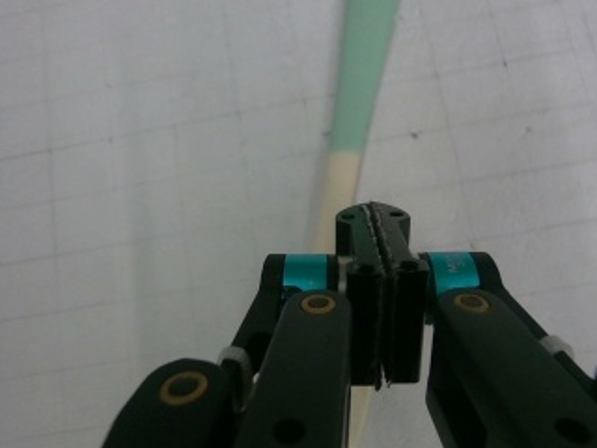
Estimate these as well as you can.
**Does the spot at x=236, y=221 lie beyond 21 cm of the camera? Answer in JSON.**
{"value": false}

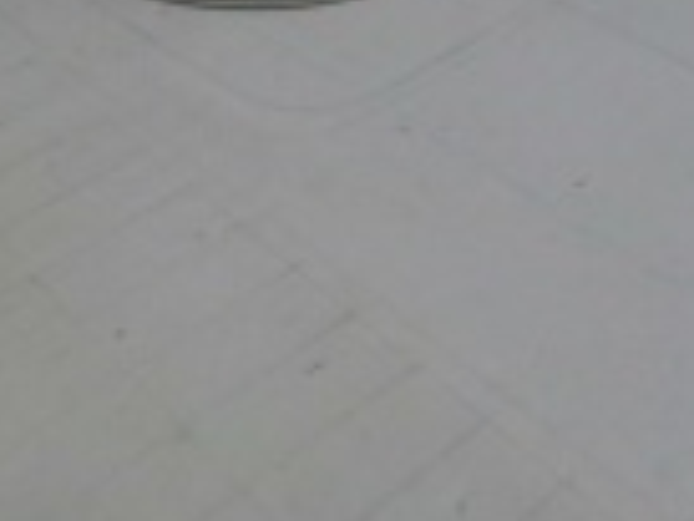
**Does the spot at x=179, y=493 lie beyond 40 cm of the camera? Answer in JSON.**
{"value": false}

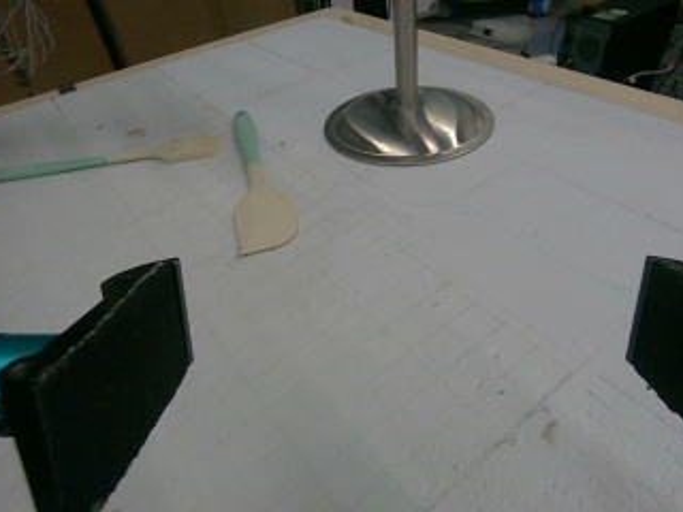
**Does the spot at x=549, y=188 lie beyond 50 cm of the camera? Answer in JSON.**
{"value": false}

